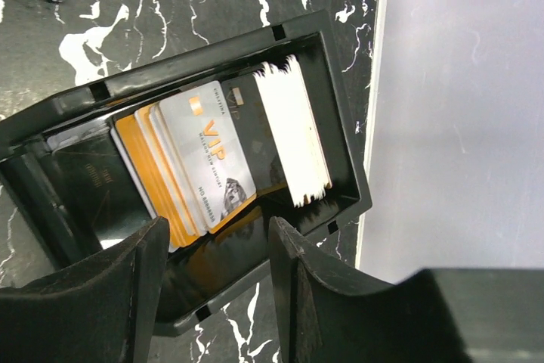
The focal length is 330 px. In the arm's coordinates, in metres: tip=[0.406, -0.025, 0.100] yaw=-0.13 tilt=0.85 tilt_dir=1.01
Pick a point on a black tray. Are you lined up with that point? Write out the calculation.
Black tray: at (163, 72)
Going straight down, the gripper lands at: (178, 202)
Error right in the picture ≈ -0.021 m
Error up in the picture ≈ 0.066 m
Picture right, in the arm's axes = (cos(yaw), sin(yaw)) = (cos(-0.13), sin(-0.13)) = (0.992, -0.130)
Picture up, in the arm's axes = (-sin(yaw), cos(yaw)) = (0.130, 0.992)
Move = error right * picture right + error up * picture up = -0.021 * (0.992, -0.130) + 0.066 * (0.130, 0.992) = (-0.012, 0.068) m
Goal = tip + move = (0.406, -0.025) + (-0.012, 0.068) = (0.394, 0.043) m
Distance to move = sqrt((-0.012)^2 + 0.068^2) = 0.069 m
Lined up (within 0.02 m)? 0.069 >= 0.02, so no
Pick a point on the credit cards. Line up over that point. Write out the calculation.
Credit cards: at (208, 155)
Going straight down, the gripper lands at: (178, 202)
Error right in the picture ≈ 0.022 m
Error up in the picture ≈ 0.029 m
Picture right, in the arm's axes = (cos(yaw), sin(yaw)) = (cos(-0.13), sin(-0.13)) = (0.992, -0.130)
Picture up, in the arm's axes = (-sin(yaw), cos(yaw)) = (0.130, 0.992)
Move = error right * picture right + error up * picture up = 0.022 * (0.992, -0.130) + 0.029 * (0.130, 0.992) = (0.026, 0.026) m
Goal = tip + move = (0.406, -0.025) + (0.026, 0.026) = (0.432, 0.001) m
Distance to move = sqrt(0.026^2 + 0.026^2) = 0.037 m
Lined up before moving (within 0.02 m)? 0.037 >= 0.02, so no
